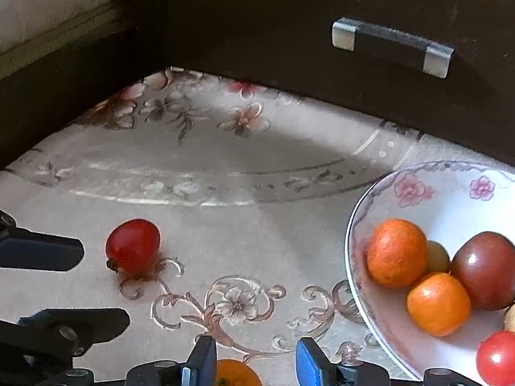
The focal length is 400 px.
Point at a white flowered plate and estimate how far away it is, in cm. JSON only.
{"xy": [455, 200], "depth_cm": 25.2}
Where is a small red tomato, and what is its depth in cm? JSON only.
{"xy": [503, 354], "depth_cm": 16.0}
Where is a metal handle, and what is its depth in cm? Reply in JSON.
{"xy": [356, 36], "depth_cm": 26.2}
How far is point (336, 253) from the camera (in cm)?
24.7
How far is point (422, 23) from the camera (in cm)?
24.3
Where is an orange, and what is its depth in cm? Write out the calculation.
Position in the image: (398, 244)
Edge pixels: (397, 219), (397, 287)
Apparent size = 287 - 219 = 68 px
Physical size ≈ 3.4 cm
Distance = focal length · physical size / apparent size = 400 · 3.4 / 68 = 20.0 cm
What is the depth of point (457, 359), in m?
0.185
